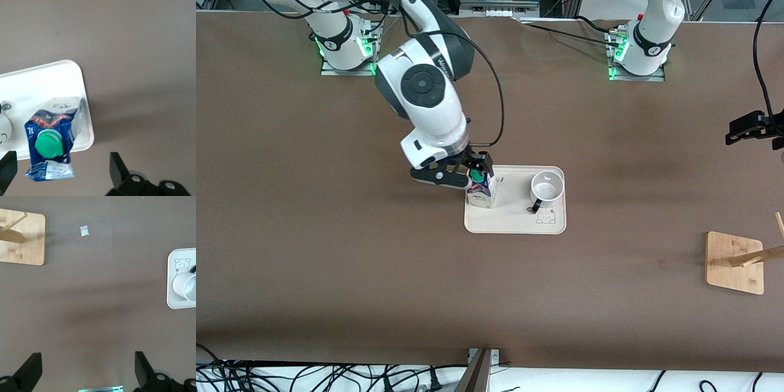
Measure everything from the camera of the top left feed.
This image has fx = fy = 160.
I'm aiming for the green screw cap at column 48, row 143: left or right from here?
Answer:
Left
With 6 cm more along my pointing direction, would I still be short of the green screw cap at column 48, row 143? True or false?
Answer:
False
